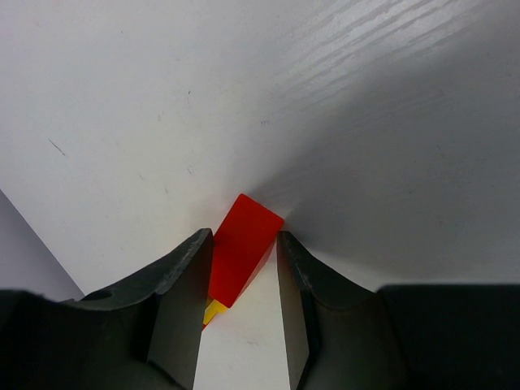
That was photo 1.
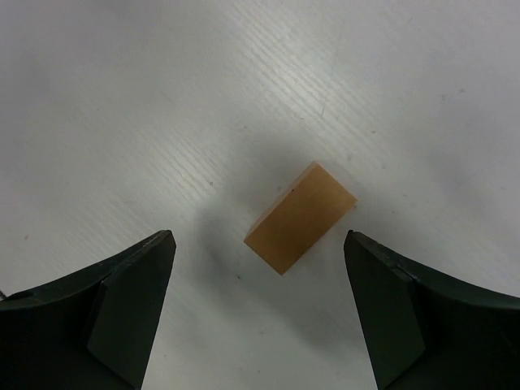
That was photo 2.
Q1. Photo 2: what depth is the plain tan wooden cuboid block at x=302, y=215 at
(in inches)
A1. 6.1 inches

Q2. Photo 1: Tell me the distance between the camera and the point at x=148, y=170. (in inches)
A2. 7.2 inches

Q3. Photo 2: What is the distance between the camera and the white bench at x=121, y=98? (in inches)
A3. 7.1 inches

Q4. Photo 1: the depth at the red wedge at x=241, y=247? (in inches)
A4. 5.9 inches

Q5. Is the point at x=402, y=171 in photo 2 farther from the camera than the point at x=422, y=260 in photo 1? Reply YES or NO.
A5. YES

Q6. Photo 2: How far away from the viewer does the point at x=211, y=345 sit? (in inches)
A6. 7.7 inches

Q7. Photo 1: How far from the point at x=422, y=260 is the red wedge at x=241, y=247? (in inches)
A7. 3.0 inches

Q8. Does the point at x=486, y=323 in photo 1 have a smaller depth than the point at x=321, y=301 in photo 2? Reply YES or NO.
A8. YES

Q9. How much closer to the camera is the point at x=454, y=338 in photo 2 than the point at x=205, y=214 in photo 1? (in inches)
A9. 4.4 inches

